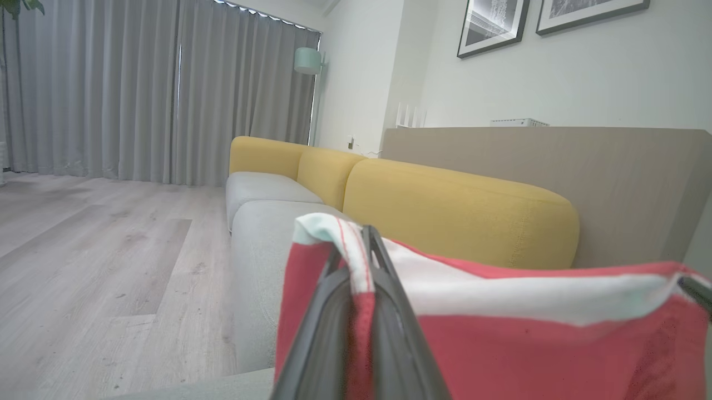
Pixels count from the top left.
<question>Need depth of the point at [204, 265] from the camera. Use cm.</question>
<answer>138 centimeters</answer>
<question>What is the true 3D distance from the point at [404, 190] to the point at [260, 189] in cm?</question>
<answer>98 centimeters</answer>
<question>Checking: how far is the point at [260, 189] from my camera right now in cm?</question>
<answer>170 centimeters</answer>
<question>Is the point at [82, 252] located more distant from the camera compared to the point at [384, 54]?</question>
<answer>no</answer>
